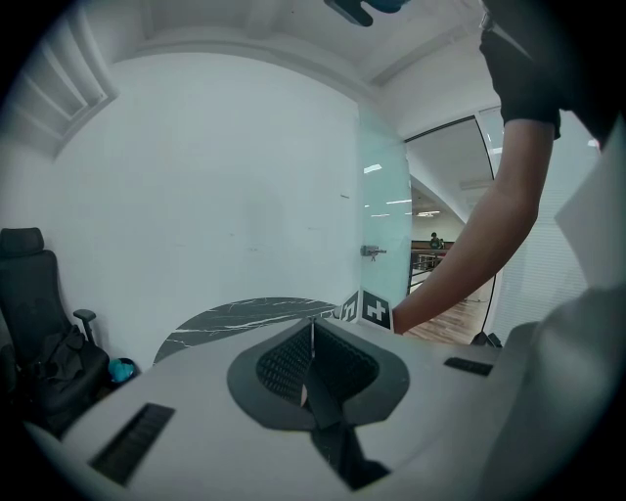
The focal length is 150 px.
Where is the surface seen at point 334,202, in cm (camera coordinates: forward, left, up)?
(100.1, -15.2, 32.4)

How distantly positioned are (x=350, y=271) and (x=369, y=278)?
0.222 m

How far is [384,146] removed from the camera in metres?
1.212

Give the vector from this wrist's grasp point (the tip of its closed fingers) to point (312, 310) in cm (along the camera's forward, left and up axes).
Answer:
(58.9, 0.7, -25.7)

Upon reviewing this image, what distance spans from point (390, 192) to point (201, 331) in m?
1.663

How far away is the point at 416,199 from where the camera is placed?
3.479 m

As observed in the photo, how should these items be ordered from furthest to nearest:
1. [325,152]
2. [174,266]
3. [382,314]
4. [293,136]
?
[325,152], [293,136], [174,266], [382,314]

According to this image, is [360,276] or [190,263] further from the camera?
[360,276]

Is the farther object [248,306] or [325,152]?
[325,152]

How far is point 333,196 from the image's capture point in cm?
99.6

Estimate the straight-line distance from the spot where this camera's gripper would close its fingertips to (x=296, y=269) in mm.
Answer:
816

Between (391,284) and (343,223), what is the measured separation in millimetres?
831

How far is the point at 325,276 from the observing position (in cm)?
100.4

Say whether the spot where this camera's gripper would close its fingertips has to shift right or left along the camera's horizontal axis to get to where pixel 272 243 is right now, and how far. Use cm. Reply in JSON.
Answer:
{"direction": "left", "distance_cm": 24.0}

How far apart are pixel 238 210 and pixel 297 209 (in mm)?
351

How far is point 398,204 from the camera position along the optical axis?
1.328 m

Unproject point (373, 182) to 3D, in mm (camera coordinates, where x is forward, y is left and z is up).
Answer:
(1155, -523, 566)

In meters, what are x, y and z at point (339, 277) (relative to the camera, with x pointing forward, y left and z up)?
(1.058, -0.202, -0.214)

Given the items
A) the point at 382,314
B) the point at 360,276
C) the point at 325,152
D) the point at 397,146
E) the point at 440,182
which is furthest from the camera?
the point at 440,182

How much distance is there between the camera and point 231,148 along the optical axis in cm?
68.8

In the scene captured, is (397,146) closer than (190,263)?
No

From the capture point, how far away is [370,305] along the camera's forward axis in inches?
8.19

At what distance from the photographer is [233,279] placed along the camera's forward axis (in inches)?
29.69

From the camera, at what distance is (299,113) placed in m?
0.836

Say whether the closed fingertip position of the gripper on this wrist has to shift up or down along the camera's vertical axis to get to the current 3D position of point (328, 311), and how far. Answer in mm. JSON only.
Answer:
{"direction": "down", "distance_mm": 259}

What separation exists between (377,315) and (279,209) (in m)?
0.782

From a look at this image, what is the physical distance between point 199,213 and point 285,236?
0.496m
